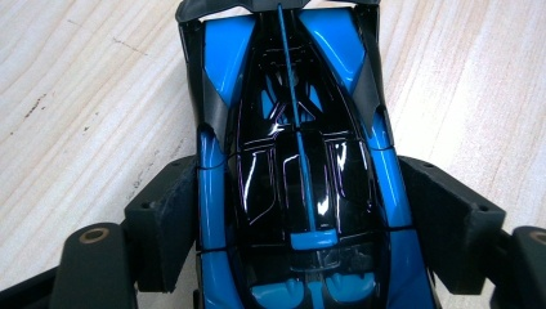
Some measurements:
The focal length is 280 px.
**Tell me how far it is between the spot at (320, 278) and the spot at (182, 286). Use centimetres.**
5.0 centimeters.

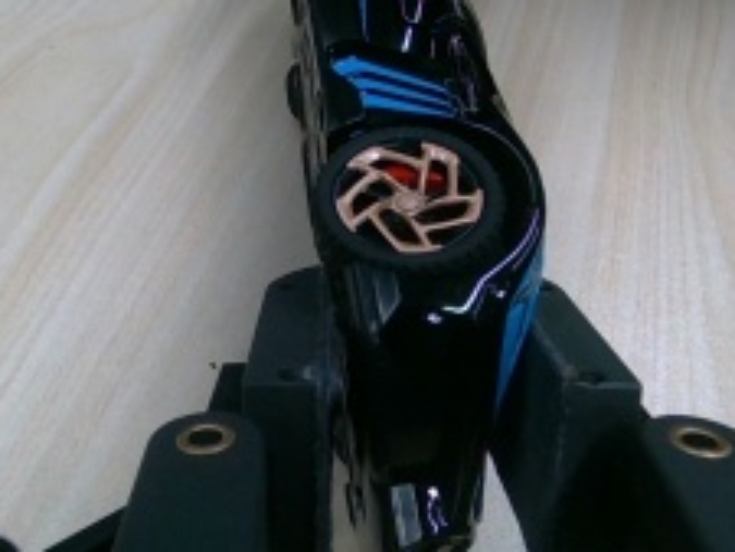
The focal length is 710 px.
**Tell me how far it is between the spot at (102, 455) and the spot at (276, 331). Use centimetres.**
6.8 centimeters.

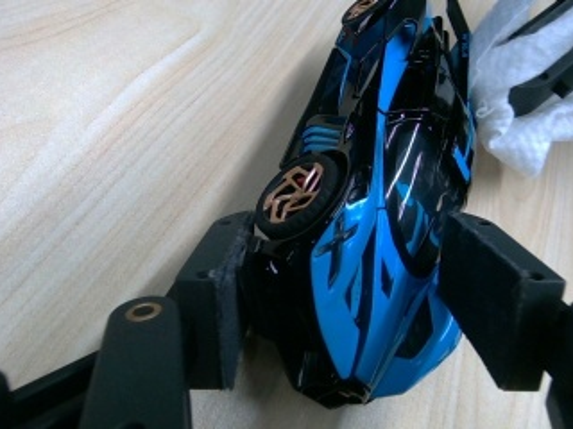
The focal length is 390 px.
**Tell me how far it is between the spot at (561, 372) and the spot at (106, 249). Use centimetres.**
10.8 centimeters.

